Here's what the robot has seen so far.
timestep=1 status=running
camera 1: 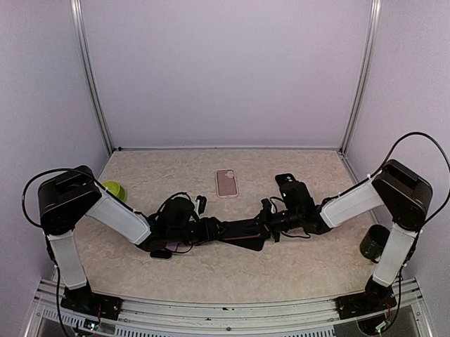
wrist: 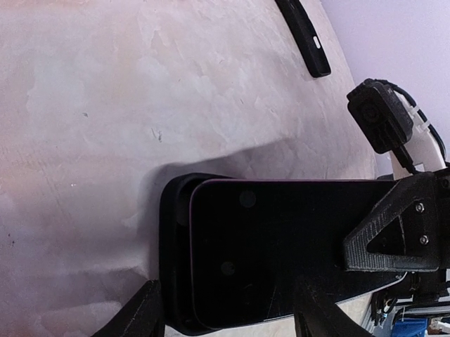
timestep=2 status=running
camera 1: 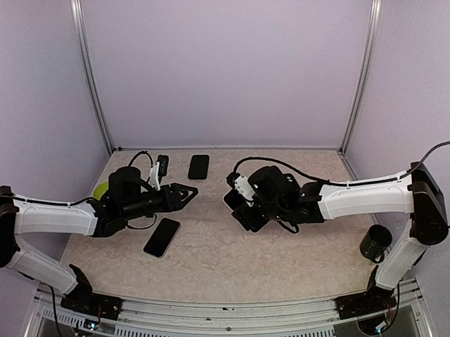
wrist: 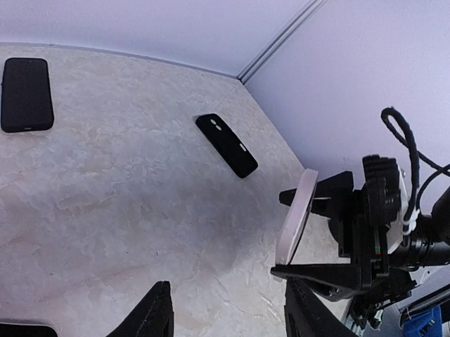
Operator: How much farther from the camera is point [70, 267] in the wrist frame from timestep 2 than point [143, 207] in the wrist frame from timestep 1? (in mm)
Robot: 98
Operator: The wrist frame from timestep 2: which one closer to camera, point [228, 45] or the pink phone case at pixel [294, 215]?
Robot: pink phone case at pixel [294, 215]
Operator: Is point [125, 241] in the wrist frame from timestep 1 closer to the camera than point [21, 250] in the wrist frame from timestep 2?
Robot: Yes.
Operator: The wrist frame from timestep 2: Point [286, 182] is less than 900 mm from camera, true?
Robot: Yes.
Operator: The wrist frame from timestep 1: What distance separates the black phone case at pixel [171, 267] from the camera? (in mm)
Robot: 97
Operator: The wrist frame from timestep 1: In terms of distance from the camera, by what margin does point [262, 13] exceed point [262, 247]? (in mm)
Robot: 118
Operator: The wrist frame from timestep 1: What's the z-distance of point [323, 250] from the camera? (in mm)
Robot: 118
